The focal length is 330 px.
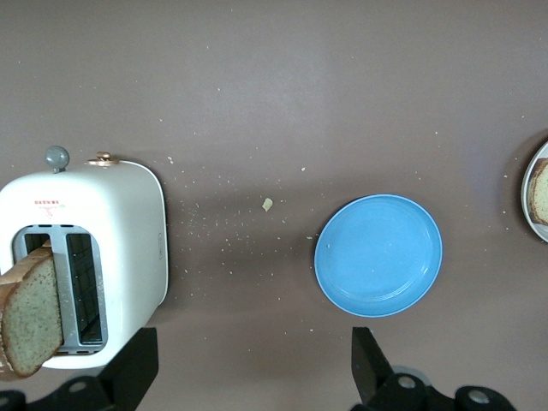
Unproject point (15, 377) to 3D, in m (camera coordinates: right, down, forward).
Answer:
(-0.239, 0.154, 0.302)

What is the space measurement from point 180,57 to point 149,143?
12.6cm

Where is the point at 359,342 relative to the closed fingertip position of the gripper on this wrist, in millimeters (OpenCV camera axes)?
(44, -8, -30)

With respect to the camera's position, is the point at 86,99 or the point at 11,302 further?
the point at 86,99

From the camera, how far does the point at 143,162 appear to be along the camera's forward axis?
1.579 feet

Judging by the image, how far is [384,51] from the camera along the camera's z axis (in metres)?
0.464

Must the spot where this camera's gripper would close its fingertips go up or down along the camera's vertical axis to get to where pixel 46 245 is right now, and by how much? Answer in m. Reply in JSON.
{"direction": "up", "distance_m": 0.023}

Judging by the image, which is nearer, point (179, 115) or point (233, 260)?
point (179, 115)

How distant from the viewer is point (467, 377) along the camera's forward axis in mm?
585

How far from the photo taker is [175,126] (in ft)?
1.552

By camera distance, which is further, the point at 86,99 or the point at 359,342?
the point at 86,99

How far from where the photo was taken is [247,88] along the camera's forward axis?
467 millimetres

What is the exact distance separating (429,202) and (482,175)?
90 millimetres

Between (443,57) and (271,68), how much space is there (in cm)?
24.5

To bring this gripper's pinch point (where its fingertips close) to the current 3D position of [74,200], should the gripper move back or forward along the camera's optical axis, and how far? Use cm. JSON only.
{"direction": "forward", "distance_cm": 16.6}

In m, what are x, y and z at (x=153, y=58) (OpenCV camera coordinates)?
(-0.169, -0.207, 0.453)

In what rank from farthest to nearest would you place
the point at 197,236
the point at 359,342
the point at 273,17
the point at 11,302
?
the point at 197,236 > the point at 273,17 > the point at 11,302 > the point at 359,342

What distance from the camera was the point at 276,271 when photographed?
0.527 m

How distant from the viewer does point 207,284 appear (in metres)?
0.526

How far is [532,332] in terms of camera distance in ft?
1.875

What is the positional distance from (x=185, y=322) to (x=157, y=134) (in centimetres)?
29.9

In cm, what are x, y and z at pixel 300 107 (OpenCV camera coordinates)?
(3.4, -14.6, 47.5)

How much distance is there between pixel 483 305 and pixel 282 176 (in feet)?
1.328

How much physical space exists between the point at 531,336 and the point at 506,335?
0.045 m

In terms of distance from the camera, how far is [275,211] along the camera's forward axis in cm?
50.6

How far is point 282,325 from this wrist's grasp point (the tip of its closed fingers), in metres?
0.406

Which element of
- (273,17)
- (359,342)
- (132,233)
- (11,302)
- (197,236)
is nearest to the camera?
(359,342)
